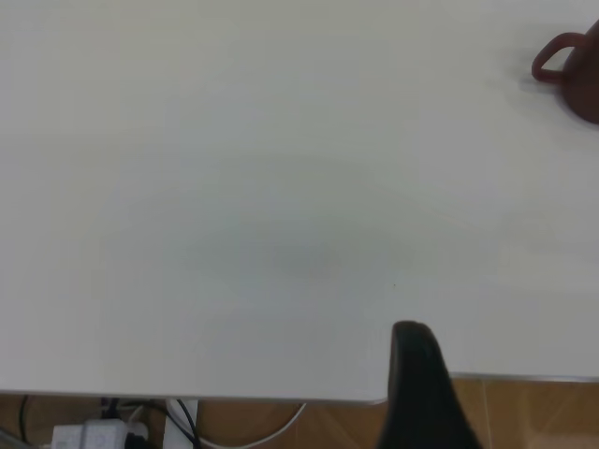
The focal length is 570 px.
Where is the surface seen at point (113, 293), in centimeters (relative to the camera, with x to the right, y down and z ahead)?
(-16.2, 5.2, 48.6)

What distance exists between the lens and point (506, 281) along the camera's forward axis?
0.508 m

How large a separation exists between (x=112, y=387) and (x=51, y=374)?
0.162 feet

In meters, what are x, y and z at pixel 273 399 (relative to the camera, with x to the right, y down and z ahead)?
(-0.026, 0.135, 0.459)

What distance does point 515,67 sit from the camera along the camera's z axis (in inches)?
24.00

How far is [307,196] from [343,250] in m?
0.062

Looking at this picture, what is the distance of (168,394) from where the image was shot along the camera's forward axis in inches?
17.90

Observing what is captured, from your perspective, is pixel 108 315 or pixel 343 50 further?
pixel 343 50

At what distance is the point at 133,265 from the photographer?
19.57 inches

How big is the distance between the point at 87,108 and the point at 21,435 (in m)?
1.420

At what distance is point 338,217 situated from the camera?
1.726ft

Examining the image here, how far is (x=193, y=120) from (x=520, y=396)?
1358 millimetres

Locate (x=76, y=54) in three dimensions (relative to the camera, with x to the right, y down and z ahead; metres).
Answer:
(-0.233, -0.180, 0.588)

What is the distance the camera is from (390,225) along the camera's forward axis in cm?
52.5

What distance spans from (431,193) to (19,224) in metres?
0.373

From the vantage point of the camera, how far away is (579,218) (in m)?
0.538

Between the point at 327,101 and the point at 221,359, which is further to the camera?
the point at 327,101

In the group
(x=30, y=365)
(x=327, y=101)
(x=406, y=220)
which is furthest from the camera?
(x=327, y=101)

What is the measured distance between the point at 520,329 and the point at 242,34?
1.323 ft

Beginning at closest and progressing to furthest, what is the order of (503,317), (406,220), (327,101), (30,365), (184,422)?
1. (30,365)
2. (503,317)
3. (406,220)
4. (327,101)
5. (184,422)

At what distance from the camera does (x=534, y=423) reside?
1556 mm

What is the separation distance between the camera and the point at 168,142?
0.550 meters
